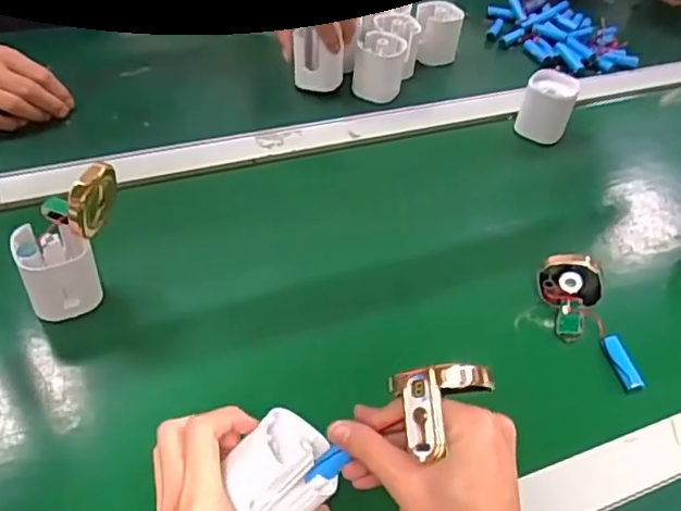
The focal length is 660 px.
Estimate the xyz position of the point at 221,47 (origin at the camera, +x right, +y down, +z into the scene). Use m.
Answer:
(-0.160, -0.281, 0.886)

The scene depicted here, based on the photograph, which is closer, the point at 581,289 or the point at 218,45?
the point at 581,289

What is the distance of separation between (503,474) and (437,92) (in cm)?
69.1

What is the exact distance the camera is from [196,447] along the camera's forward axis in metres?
0.36

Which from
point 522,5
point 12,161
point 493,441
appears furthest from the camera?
point 522,5

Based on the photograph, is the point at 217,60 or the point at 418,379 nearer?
the point at 418,379

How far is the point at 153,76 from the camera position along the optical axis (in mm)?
795

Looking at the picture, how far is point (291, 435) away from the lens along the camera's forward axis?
1.285ft

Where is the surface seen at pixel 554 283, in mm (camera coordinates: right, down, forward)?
(192, 25, 590)

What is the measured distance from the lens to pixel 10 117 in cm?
68.1

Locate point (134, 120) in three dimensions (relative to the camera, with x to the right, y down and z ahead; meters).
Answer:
(-0.228, -0.150, 0.727)

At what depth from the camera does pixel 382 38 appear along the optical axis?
31.05 inches

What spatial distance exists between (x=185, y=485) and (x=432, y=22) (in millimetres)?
680

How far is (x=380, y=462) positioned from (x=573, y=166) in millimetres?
562

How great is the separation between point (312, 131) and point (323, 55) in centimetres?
9.9

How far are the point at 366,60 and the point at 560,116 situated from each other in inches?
9.44

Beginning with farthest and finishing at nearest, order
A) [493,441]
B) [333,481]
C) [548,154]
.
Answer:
[548,154] → [333,481] → [493,441]

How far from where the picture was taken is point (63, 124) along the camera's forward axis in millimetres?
716

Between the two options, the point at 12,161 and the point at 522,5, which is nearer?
the point at 12,161

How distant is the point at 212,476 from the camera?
13.99 inches

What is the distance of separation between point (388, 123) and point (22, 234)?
419 mm

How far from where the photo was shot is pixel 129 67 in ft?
2.58

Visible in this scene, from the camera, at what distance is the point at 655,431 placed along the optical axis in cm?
51.4
